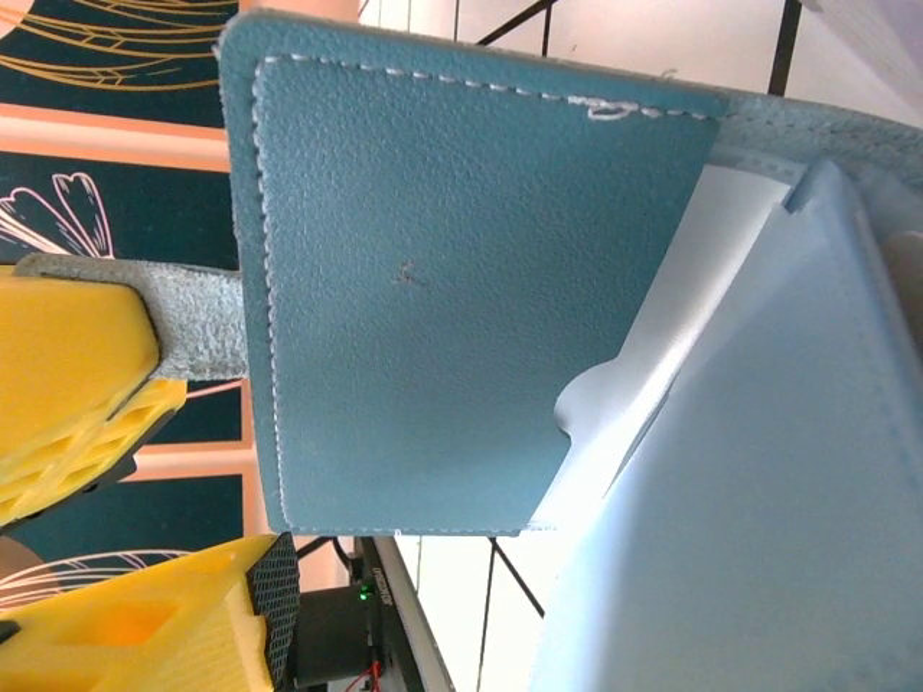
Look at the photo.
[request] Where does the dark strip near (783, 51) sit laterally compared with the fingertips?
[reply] Best guess: 57 millimeters right.
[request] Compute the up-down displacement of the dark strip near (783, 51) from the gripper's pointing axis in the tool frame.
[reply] Approximately 76 millimeters up.
